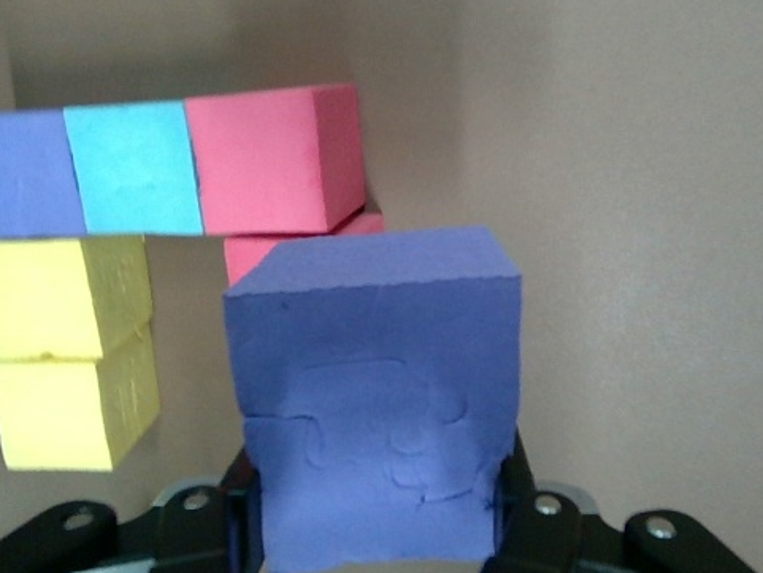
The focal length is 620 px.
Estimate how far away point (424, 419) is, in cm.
12.3
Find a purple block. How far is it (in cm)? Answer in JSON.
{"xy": [373, 405], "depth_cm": 12.2}
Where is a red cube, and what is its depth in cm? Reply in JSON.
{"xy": [275, 157], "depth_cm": 26.0}
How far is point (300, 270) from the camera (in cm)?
13.6
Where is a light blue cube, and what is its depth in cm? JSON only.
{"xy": [134, 167], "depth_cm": 27.4}
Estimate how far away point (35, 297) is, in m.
0.299
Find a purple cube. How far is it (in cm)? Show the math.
Pixel: (15, 173)
Endpoints: (4, 114), (28, 237)
Size in pixels = √((28 - 4)² + (237 - 114)²) = 125 px
True size ≈ 5.8 cm
Distance from the camera = focal length × true size / size in pixels = 620 × 5.8 / 125 = 28.8 cm
